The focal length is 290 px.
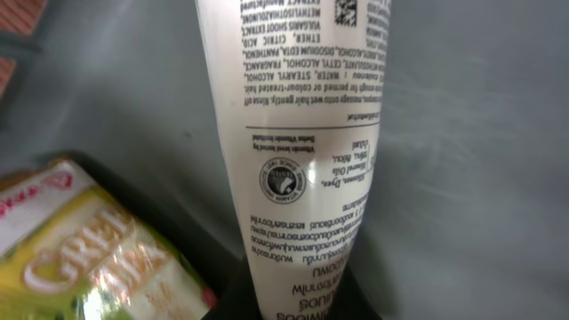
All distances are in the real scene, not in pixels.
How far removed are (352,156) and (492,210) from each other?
0.078 meters

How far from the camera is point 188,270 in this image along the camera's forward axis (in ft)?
0.398

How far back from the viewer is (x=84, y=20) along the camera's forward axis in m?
0.110

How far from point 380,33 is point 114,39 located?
10.4 centimetres

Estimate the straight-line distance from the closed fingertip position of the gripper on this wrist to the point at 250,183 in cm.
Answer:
4.2

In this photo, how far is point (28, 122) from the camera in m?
0.122

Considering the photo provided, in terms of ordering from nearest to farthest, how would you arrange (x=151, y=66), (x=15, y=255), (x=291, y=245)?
1. (x=291, y=245)
2. (x=15, y=255)
3. (x=151, y=66)

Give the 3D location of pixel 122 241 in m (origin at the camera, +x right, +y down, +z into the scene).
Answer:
(-0.064, 0.031, 0.112)

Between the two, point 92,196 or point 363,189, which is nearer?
point 363,189

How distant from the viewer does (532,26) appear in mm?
93

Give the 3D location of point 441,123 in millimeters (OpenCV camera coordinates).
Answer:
(57, -14, 104)

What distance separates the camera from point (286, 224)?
6.3 cm

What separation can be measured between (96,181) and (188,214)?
0.045 m

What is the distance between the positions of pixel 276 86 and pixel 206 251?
0.097 m

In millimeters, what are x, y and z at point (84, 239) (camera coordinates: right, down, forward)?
(-74, 29, 105)

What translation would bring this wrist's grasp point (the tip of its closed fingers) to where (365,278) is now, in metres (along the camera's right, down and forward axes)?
(0.035, 0.016, 0.027)

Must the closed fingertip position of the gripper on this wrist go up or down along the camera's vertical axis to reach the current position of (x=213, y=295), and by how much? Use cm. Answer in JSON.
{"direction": "down", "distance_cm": 2.5}

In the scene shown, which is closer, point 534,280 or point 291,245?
point 291,245

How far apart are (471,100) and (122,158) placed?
0.142 meters

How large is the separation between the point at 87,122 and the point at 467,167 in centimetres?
15.6

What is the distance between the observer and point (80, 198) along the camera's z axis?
4.31 inches

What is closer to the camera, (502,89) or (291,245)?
(291,245)

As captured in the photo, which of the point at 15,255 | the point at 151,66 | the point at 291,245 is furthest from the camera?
the point at 151,66

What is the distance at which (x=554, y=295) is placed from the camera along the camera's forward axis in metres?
0.107

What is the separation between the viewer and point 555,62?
0.094 m

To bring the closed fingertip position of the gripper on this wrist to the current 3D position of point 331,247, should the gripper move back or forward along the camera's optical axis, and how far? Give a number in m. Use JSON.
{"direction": "back", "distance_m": 0.029}

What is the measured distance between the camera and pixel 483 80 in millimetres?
99
